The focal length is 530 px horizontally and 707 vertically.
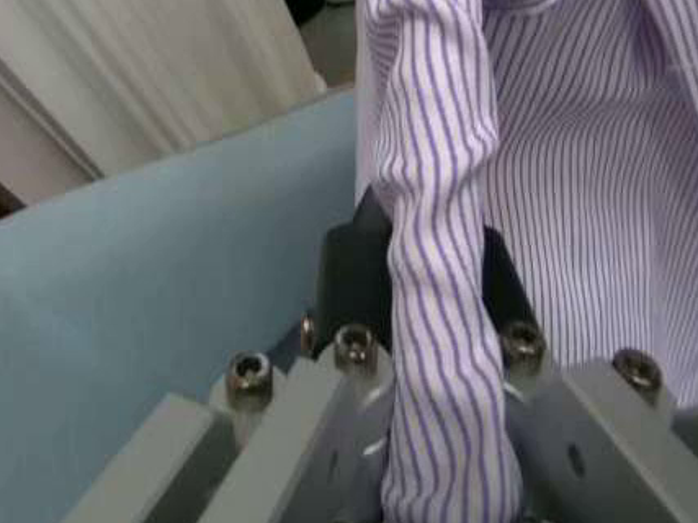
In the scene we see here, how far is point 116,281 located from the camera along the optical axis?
0.624 metres

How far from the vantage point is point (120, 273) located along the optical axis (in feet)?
2.040

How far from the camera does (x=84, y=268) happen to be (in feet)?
1.991

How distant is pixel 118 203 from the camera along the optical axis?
611 mm

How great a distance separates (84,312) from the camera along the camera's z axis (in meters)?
0.623

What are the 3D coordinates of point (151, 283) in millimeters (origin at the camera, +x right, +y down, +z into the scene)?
(-239, 20, 641)

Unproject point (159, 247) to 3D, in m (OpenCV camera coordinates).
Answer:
(-0.223, -0.013, 0.622)

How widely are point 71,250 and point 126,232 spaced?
0.062 metres

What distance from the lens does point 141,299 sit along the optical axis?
64.6 cm

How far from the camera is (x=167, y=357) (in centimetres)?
69.2

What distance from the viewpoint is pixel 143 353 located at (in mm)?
677

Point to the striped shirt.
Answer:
[443,365]
